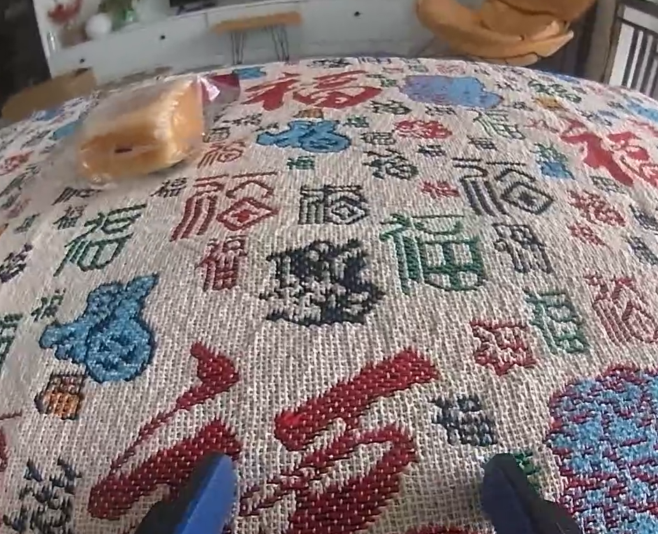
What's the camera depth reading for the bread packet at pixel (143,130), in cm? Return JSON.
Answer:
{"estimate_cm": 23.8}
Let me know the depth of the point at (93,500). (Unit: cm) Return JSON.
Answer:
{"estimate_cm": 10.9}
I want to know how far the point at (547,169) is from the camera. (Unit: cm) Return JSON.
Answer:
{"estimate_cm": 25.4}
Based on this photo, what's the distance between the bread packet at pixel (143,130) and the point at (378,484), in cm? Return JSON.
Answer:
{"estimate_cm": 23.1}
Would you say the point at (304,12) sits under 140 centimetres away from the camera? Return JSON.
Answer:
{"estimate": false}
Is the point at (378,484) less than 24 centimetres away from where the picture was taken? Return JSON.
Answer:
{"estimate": true}
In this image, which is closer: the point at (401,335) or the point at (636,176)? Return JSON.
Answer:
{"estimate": "point at (401,335)"}
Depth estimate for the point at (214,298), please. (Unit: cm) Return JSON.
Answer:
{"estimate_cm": 17.5}
